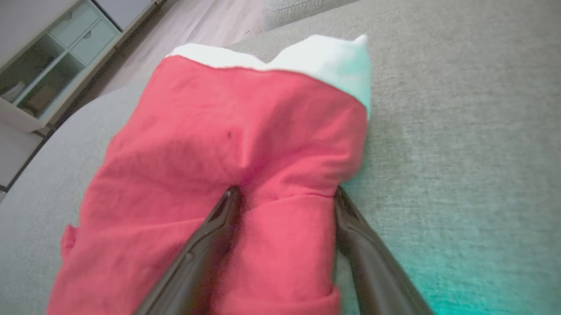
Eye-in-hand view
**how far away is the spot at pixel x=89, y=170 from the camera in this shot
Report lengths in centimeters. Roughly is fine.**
Its depth is about 20 cm.

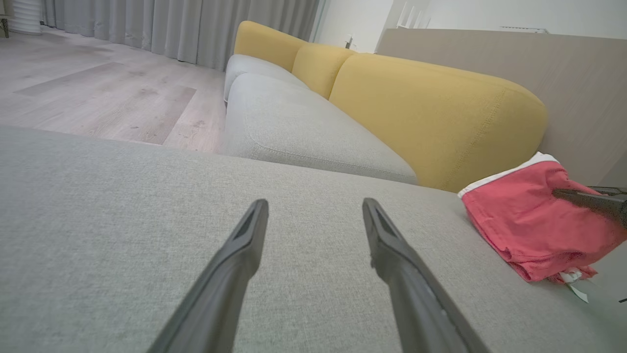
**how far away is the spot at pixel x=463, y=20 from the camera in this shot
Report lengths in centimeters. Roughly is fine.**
Its depth is about 140 cm.

